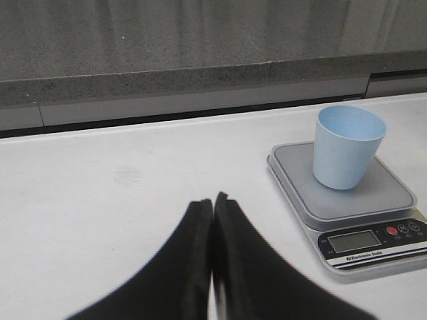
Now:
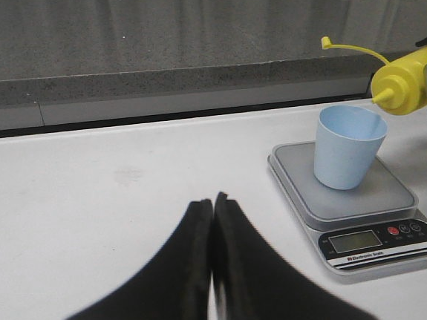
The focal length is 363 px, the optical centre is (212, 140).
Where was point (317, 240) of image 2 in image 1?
[316, 240]
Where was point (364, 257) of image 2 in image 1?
[363, 257]
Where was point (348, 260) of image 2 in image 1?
[347, 259]
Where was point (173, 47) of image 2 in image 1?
[172, 47]
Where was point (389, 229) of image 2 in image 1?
[388, 228]
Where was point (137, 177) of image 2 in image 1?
[137, 178]
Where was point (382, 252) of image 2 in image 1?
[380, 251]
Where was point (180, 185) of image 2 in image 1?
[179, 186]
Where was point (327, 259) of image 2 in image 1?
[326, 259]
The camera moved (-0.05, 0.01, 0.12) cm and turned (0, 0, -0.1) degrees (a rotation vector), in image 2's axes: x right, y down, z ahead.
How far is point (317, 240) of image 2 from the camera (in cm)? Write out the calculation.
Same point in image 1: (316, 240)
Lens distortion: small
With the camera's turn undone = (316, 240) rotated by (0, 0, 0.1) degrees = (316, 240)
Shift in x = 316 - 317 = -1 px, too small to triangulate
Depth: about 40.0 cm
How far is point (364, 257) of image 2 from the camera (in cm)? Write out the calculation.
Same point in image 1: (363, 257)
Lens distortion: small
With the camera's turn undone = (363, 257) rotated by (0, 0, 0.1) degrees = (363, 257)
Shift in x = 363 - 364 = -1 px, too small to triangulate
Depth: about 38.2 cm
